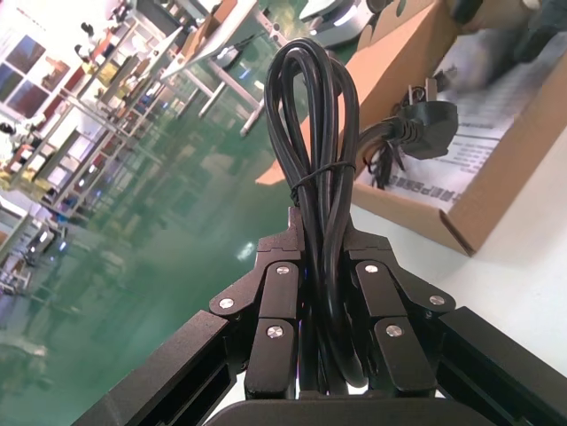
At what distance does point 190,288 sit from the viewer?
7.399 ft

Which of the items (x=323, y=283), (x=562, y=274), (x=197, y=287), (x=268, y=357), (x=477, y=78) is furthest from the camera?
(x=197, y=287)

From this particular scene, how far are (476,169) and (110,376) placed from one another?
8.628 ft

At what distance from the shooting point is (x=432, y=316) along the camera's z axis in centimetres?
10.2

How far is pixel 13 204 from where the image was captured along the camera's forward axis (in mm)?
5724

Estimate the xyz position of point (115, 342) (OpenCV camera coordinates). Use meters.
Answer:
(-1.121, 0.865, 2.590)

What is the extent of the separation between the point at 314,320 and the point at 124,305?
9.882 ft

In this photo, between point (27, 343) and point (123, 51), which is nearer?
point (27, 343)

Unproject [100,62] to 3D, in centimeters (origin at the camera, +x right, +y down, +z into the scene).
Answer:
(-258.8, -212.8, 553.6)

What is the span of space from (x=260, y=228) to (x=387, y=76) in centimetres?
167.1

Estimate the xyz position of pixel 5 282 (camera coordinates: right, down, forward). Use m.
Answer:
(-3.934, 0.990, 5.526)

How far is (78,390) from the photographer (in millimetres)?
2576

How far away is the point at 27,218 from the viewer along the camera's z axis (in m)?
5.623

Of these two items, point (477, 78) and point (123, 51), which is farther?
point (123, 51)

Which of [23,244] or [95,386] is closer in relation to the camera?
[95,386]

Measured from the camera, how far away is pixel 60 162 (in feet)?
18.795

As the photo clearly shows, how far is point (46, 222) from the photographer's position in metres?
5.661

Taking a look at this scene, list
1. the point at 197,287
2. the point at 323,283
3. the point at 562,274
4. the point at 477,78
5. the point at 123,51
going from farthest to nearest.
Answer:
1. the point at 123,51
2. the point at 197,287
3. the point at 477,78
4. the point at 562,274
5. the point at 323,283

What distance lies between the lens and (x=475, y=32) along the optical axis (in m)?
0.407

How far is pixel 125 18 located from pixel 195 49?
4.277m

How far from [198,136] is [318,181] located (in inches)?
151.20

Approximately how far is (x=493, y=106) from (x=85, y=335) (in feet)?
11.117

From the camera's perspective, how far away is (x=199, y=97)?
466.2 cm
